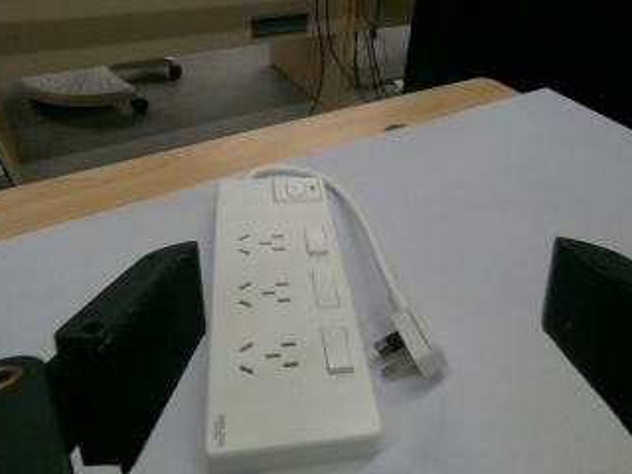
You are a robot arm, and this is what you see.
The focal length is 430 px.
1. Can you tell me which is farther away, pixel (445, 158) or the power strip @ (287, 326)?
pixel (445, 158)
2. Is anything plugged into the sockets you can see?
No, all the sockets are empty.
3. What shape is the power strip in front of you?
It is a long rectangle.
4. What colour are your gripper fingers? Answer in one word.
Black
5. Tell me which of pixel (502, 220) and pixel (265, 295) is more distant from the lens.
pixel (502, 220)
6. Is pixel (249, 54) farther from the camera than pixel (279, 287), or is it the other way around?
pixel (249, 54)
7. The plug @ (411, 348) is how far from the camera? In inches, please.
around 9.3 inches
